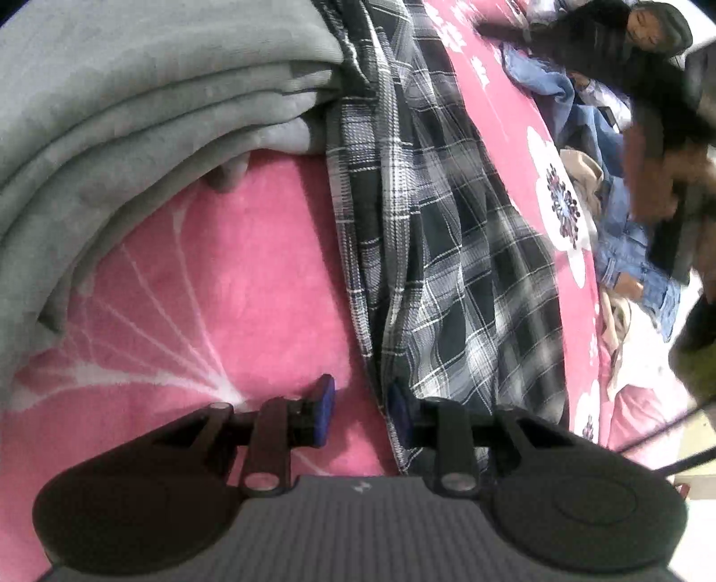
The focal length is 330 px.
What depth does the camera see the folded grey garment at pixel (134,111) at? Use cm. A rough figure will do.
Looks like 6 cm.
Give the pixel coordinates of a black-and-white plaid shirt.
(448,268)
Estimate how far from the lens the point at (334,125) is. Use cm. A rough figure will do.
Roughly 12 cm from the viewpoint.
Give a pixel on a pink flowered blanket, and its distance along the optical axis in cm.
(223,290), 11 cm
